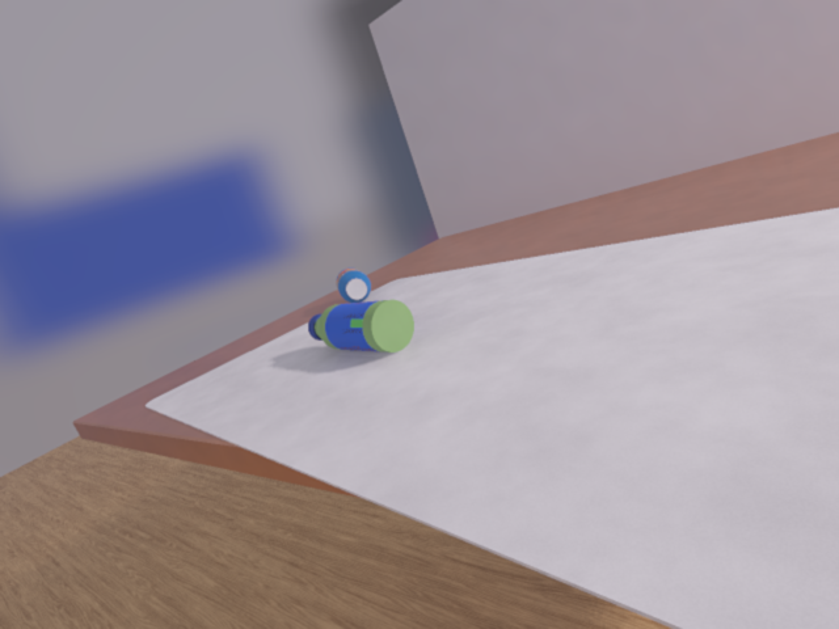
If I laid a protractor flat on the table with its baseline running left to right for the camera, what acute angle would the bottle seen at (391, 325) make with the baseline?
About 48 degrees.

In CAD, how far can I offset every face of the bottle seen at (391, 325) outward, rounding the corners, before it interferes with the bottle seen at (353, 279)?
About 16.7 centimeters.

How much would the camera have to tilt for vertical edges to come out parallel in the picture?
About 13 degrees.

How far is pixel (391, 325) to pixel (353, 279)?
About 30.1 centimeters.

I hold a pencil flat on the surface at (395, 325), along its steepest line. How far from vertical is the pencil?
About 0 degrees.

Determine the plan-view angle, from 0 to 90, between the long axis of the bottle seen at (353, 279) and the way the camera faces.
About 9 degrees.

